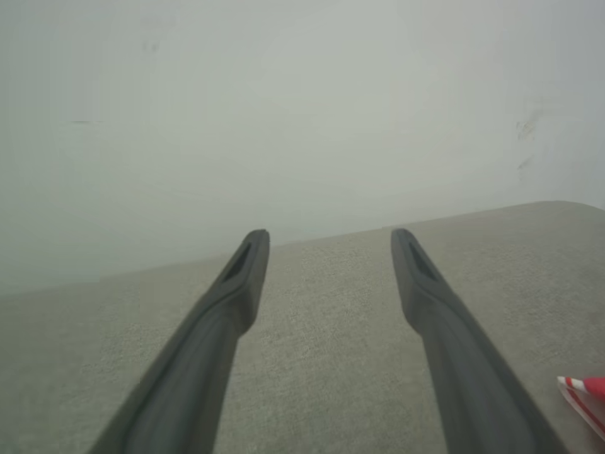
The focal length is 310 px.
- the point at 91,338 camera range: 0.296 metres
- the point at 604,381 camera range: 0.188 metres
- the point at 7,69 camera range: 0.407 metres
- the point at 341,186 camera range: 0.585 metres
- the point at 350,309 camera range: 0.296 metres
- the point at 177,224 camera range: 0.544 metres
